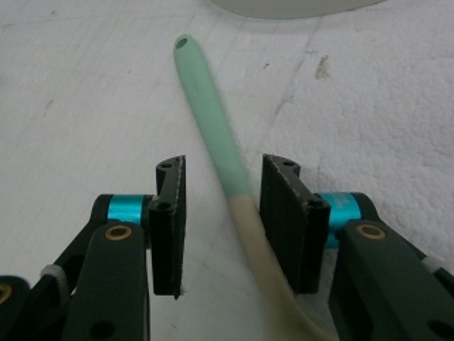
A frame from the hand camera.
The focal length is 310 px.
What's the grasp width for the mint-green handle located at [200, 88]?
12 mm
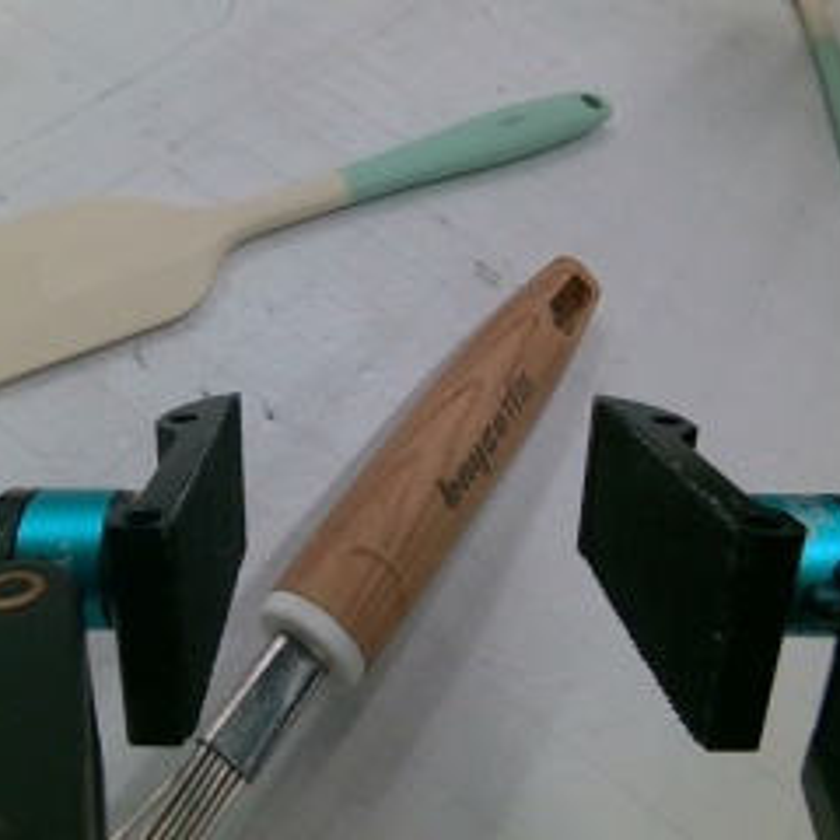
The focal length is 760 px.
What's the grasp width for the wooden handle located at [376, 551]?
21 mm
